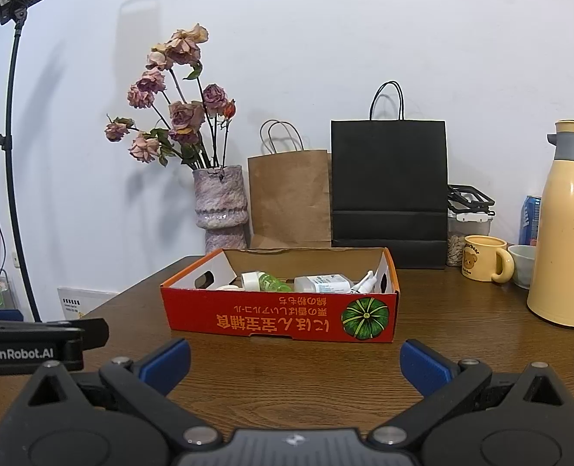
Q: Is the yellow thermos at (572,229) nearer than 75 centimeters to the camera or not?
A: yep
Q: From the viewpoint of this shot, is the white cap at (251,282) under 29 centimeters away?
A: nope
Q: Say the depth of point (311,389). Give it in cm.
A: 30.3 centimeters
